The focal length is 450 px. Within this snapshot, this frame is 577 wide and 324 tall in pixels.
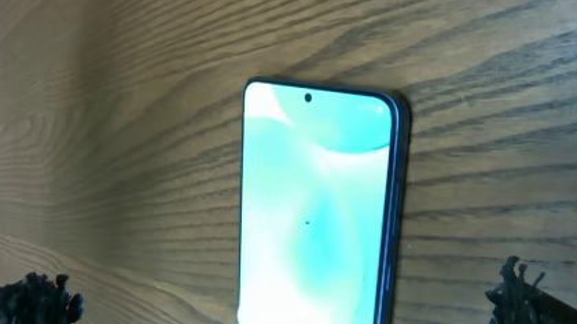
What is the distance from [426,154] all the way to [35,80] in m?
0.367

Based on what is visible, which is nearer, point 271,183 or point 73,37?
point 271,183

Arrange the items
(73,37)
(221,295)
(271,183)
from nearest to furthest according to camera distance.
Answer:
(271,183)
(221,295)
(73,37)

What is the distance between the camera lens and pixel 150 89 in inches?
10.08

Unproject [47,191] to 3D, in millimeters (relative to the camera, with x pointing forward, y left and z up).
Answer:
(398, 217, -26)

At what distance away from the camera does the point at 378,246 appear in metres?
0.154

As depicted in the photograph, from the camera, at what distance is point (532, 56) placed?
0.121m

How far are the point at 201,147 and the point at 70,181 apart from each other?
0.602ft

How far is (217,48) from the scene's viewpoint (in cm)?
21.0

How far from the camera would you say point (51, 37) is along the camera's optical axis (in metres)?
0.349

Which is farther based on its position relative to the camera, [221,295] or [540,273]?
[221,295]

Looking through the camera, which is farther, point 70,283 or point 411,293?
point 70,283

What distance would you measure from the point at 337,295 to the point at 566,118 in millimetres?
98

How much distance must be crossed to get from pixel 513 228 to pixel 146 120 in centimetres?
20.4

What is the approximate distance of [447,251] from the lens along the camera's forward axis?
147 millimetres

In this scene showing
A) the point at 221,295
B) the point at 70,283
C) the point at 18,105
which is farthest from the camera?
the point at 18,105

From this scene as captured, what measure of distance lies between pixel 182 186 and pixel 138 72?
7.6 centimetres

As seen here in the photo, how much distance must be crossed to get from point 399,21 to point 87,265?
31.6cm

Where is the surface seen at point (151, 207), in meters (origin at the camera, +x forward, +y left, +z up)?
(0.273, 0.084, -0.028)

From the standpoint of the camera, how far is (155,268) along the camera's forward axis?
0.922ft

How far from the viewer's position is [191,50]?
0.735 feet

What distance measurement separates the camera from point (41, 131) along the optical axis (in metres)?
0.390

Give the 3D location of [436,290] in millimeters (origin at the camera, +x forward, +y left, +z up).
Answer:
(152, -49, -43)
